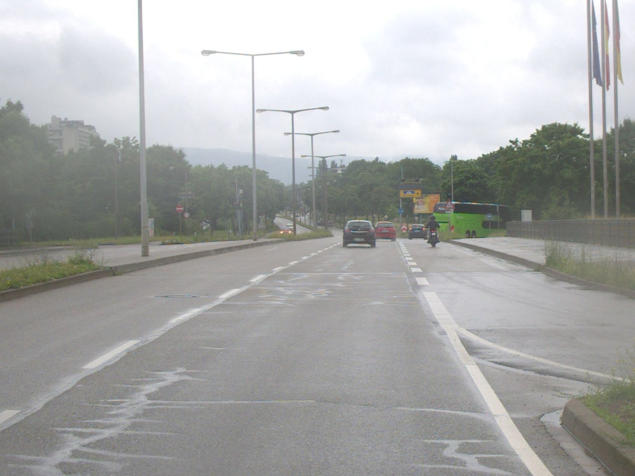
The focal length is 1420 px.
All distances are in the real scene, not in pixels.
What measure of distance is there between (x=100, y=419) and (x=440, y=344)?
6410 mm

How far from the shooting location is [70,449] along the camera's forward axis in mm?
8879

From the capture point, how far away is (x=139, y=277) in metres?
30.5

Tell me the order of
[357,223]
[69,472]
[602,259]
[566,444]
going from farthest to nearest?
[357,223] → [602,259] → [566,444] → [69,472]

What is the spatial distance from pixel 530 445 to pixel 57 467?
3113 mm

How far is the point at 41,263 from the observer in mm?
26966

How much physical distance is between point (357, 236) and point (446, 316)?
51338 millimetres

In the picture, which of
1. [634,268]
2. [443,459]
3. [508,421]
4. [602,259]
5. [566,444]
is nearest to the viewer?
[443,459]

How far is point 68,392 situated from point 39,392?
0.29 metres

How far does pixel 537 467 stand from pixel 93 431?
3.15m

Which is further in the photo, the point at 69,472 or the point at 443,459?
the point at 443,459

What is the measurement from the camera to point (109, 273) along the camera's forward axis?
31494 mm

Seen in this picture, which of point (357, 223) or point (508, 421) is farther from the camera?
point (357, 223)

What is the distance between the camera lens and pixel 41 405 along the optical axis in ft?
35.6

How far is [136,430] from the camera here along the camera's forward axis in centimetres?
962

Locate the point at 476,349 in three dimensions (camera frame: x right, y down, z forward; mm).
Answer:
(1756, 1226, 15662)

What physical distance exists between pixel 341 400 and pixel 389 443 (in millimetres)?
1943

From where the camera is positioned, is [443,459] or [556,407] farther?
[556,407]

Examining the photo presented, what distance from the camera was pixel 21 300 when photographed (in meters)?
23.2

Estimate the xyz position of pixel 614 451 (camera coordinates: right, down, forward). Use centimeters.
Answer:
(180, 128, 857)

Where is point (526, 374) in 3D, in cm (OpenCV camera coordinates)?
(194, 126, 1313)

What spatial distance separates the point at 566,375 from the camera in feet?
43.4

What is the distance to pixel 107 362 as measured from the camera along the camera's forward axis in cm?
1407
